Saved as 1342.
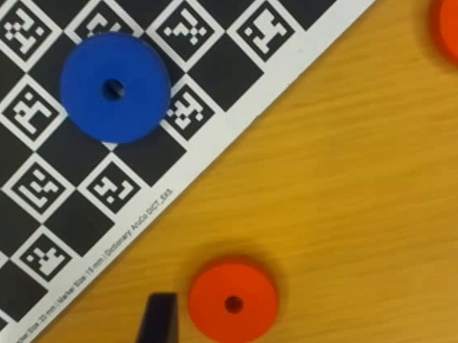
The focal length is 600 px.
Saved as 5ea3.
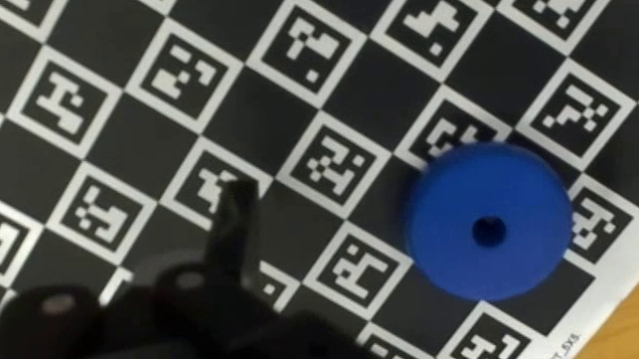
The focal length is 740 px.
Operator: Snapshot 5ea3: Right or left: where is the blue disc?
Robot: right
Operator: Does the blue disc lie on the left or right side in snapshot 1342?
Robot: left
